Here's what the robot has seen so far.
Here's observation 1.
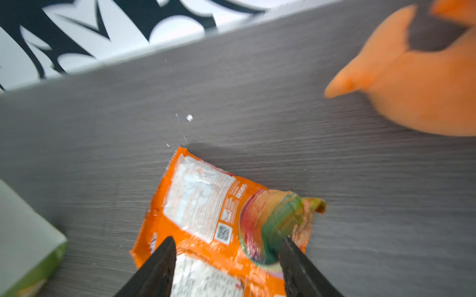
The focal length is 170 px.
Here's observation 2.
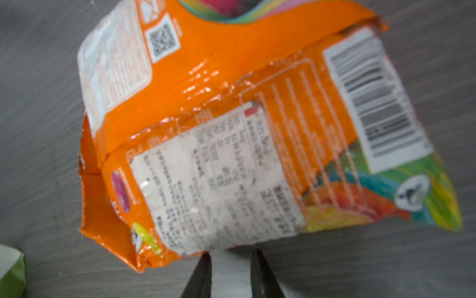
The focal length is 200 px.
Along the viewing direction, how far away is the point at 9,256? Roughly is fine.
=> 18 centimeters
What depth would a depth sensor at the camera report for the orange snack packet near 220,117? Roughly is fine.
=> 7 centimeters
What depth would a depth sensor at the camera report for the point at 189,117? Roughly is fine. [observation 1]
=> 21 centimeters
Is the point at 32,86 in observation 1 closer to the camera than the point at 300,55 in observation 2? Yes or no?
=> No
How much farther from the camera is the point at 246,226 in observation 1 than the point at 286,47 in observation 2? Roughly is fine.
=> 6 centimeters
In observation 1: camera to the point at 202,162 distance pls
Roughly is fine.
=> 16 centimeters
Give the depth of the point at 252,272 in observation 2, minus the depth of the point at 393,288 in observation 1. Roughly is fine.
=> -3 centimeters
